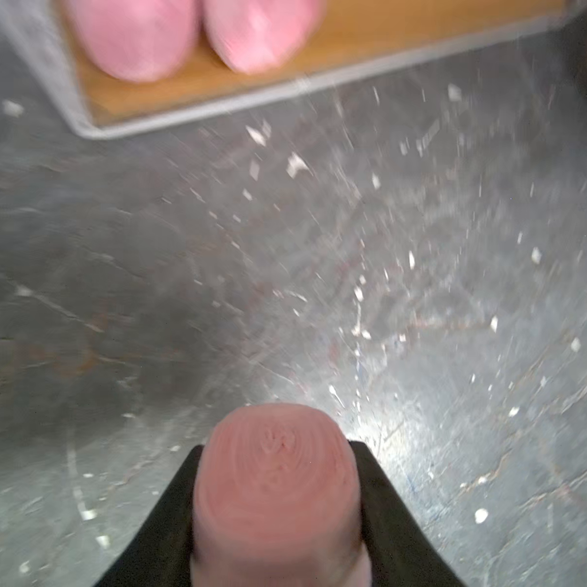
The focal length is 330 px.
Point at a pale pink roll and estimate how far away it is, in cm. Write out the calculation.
Pixel: (138, 37)
Opposite edges: (79, 41), (196, 41)
Apparent span = 196 − 79 = 117 px
True span ≈ 4.5 cm
Depth = focal length × true span / apparent span = 330 × 4.5 / 117 = 12.7 cm
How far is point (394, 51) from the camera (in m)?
0.182
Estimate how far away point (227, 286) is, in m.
0.160
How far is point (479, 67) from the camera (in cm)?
20.2
